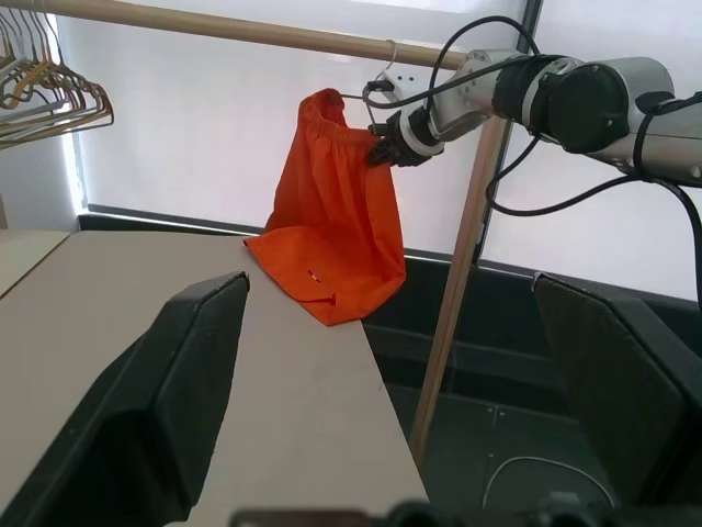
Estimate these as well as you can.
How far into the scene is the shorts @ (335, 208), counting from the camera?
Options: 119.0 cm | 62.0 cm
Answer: 62.0 cm
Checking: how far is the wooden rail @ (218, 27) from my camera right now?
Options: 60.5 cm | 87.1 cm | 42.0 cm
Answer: 60.5 cm
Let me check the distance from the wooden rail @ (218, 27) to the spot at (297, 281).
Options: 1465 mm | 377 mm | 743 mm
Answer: 377 mm
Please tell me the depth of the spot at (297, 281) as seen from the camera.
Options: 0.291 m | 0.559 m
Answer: 0.559 m
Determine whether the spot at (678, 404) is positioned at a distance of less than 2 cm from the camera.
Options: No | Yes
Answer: No
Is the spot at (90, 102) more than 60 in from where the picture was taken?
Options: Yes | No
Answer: No
